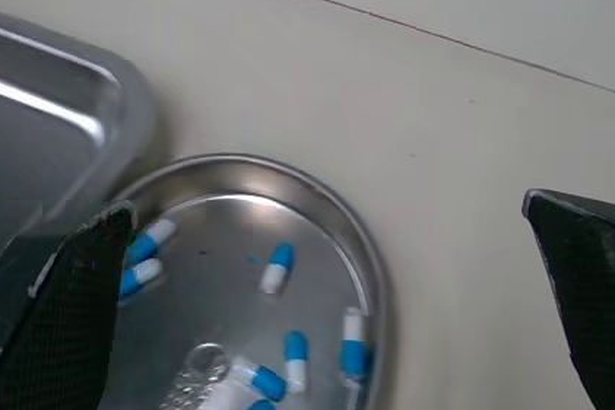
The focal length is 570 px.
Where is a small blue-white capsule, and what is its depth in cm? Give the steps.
Position in the image: (278, 270)
Opposite edges: (266, 292), (290, 244)
Size in pixels = sqrt((290 - 266)^2 + (292 - 244)^2) = 54 px
Real size: about 2.0 cm
Depth = focal length * real size / size in pixels = 570 * 2.0 / 54 = 21.1 cm
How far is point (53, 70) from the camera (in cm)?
26.3
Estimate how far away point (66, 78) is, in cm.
26.0
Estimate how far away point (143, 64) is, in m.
0.278
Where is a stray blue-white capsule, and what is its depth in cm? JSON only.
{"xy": [148, 242], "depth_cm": 21.1}
